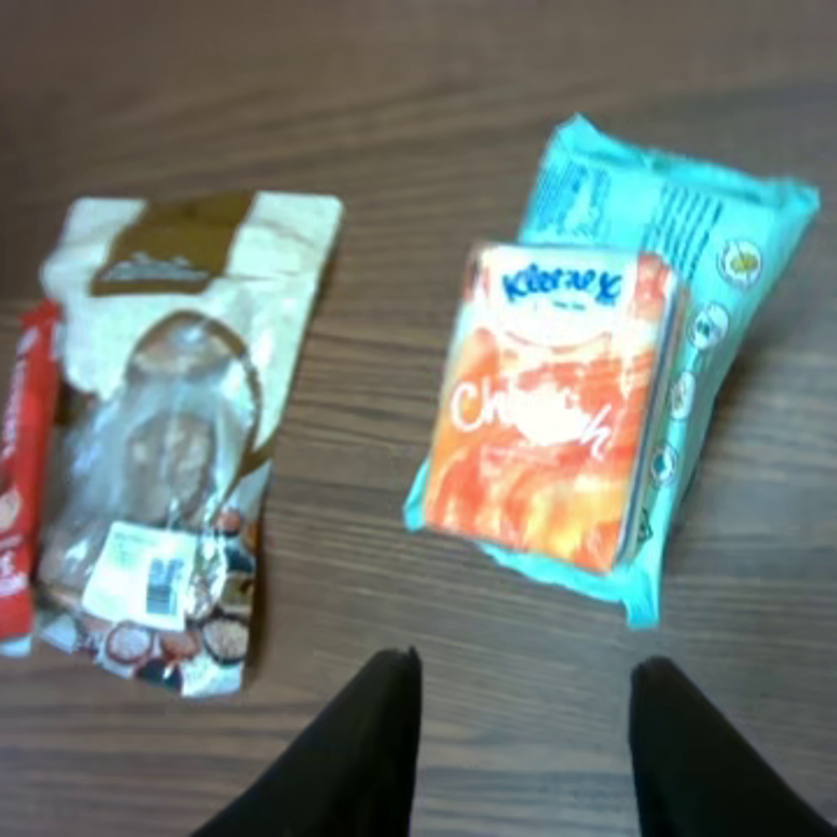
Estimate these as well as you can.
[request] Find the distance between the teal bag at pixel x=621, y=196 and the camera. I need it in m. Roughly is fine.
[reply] 0.21 m
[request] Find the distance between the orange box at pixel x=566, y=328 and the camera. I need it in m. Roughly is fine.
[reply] 0.18 m
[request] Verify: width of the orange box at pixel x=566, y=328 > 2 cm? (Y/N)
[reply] Y
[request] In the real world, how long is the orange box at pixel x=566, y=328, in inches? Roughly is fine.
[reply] 3 in
